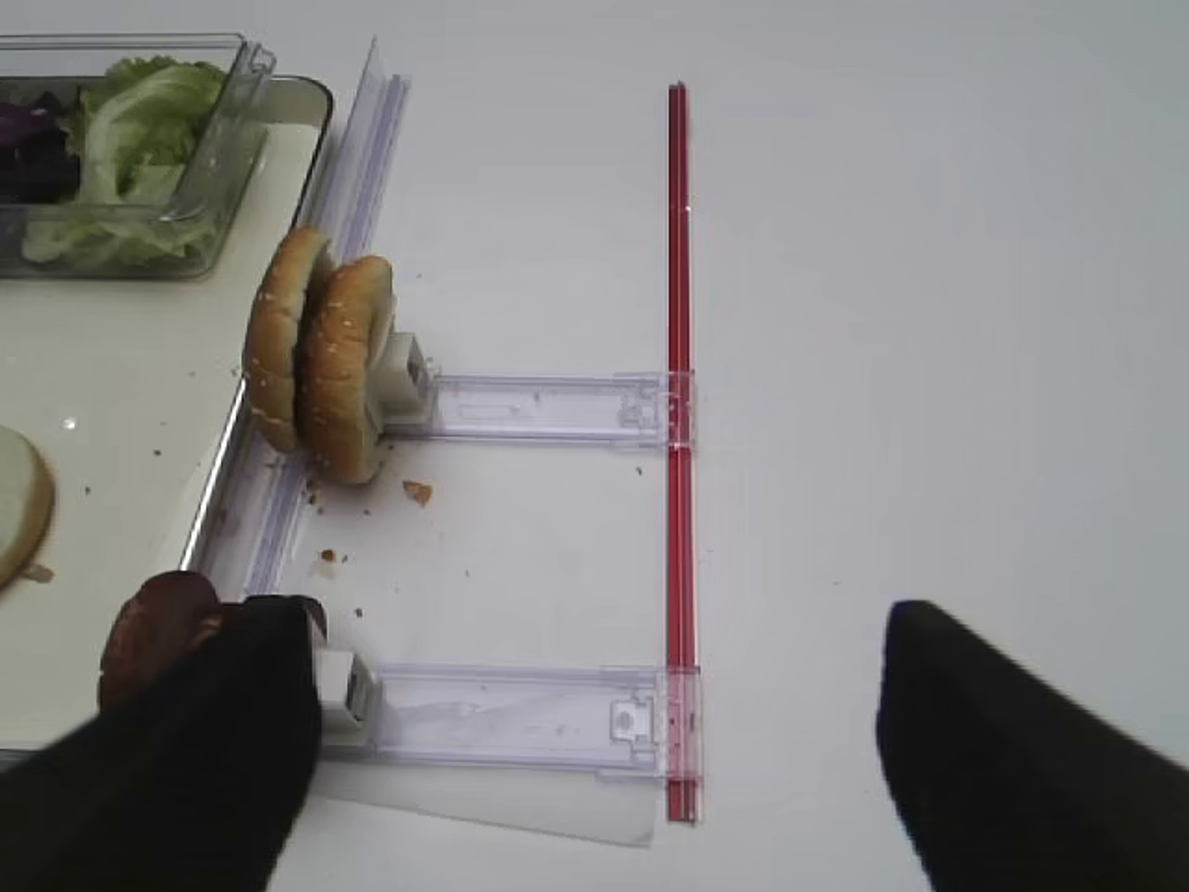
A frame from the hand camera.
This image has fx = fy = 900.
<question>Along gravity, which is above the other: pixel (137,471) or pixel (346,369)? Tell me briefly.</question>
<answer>Of pixel (137,471) and pixel (346,369), pixel (346,369) is higher.</answer>
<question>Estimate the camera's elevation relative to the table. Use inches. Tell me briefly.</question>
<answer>The camera is 13.0 inches above the table.</answer>
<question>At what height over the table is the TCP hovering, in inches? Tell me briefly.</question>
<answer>The tool tip's height over the table is 8.4 inches.</answer>
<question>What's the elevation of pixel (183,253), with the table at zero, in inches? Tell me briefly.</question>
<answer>Relative to the table, the height of pixel (183,253) is 0.7 inches.</answer>
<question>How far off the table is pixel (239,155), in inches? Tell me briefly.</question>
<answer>Relative to the table, the height of pixel (239,155) is 0.7 inches.</answer>
